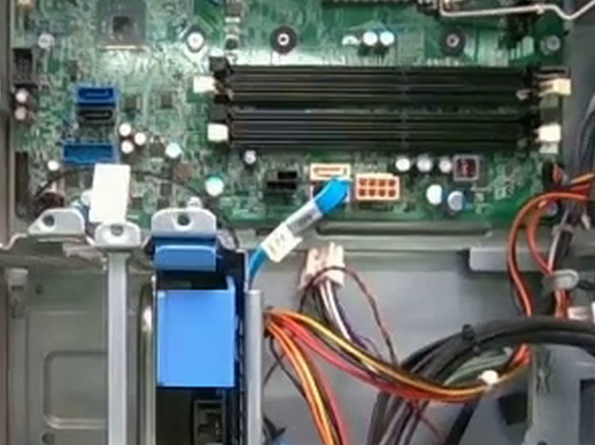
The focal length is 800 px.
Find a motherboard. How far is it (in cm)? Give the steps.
Position in the image: (230, 29)
Edges: (13, 25), (561, 25)
Size in pixels = 561 − 13 = 548 px
Actual size ≈ 24.5 cm
Depth = focal length × actual size ÷ size in pixels = 800 × 24.5 ÷ 548 = 35.8 cm
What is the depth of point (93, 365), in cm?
37.3
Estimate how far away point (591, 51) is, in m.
0.364
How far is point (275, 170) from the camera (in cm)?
34.6
